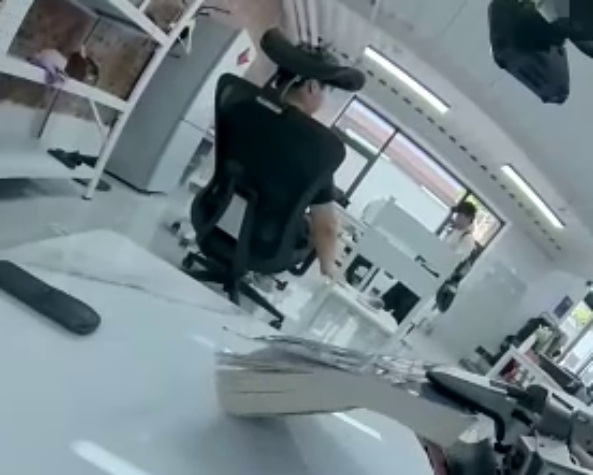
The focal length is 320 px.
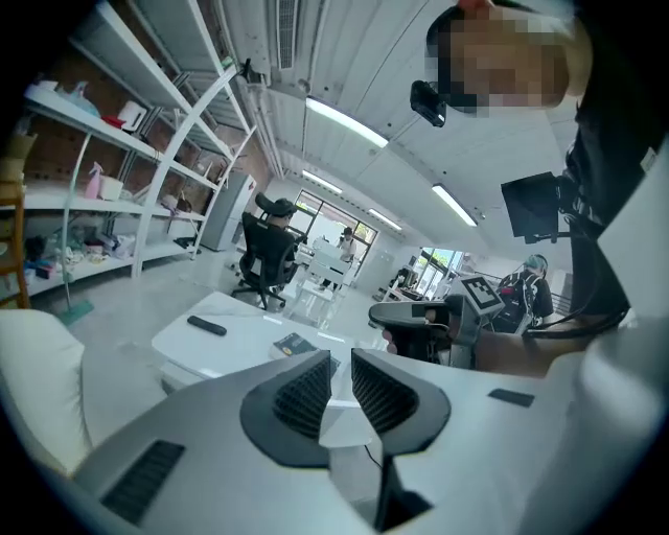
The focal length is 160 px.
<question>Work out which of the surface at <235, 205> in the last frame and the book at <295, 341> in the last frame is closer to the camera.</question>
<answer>The book at <295, 341> in the last frame.</answer>
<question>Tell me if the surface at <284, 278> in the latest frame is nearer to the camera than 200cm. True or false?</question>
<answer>True.</answer>
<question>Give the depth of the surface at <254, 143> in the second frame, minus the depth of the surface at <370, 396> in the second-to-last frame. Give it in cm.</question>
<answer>200cm.</answer>
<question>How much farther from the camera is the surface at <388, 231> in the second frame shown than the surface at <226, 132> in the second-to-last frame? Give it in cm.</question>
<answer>308cm.</answer>
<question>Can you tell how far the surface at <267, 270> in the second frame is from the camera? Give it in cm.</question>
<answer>141cm.</answer>
